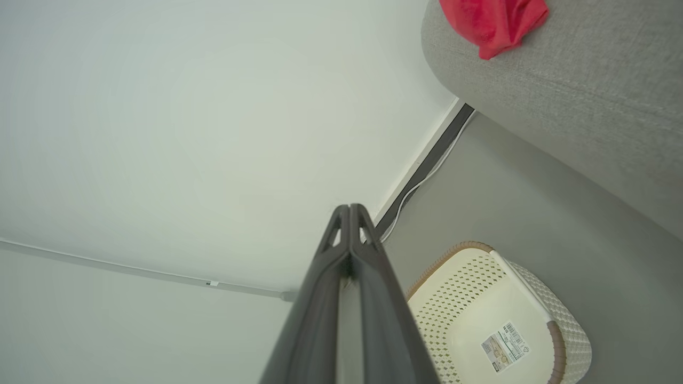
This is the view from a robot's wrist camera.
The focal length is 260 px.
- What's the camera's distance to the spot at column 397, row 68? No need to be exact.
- ~57 cm.
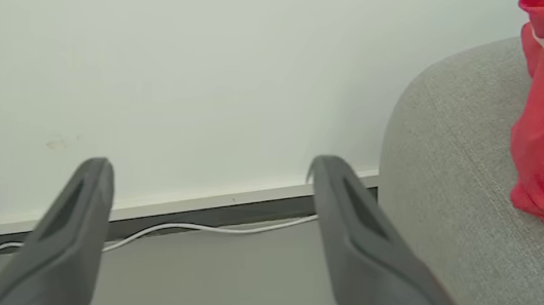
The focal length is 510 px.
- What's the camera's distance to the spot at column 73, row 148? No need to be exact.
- ~69 cm.
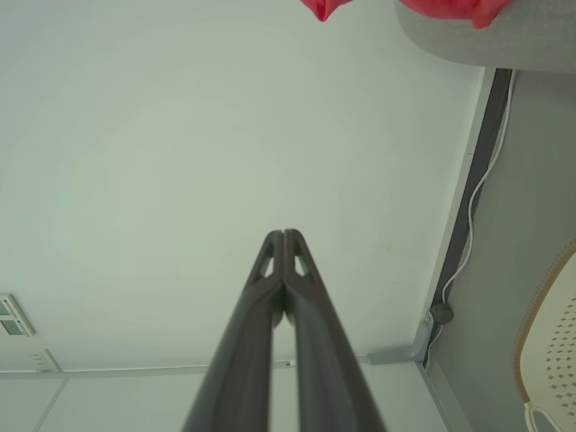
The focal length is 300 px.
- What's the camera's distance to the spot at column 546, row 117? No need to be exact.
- ~49 cm.
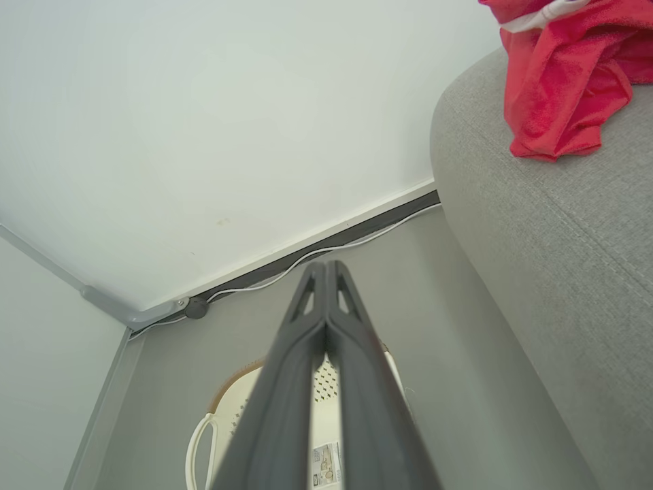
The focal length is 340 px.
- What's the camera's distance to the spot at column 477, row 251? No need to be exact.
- ~40 cm.
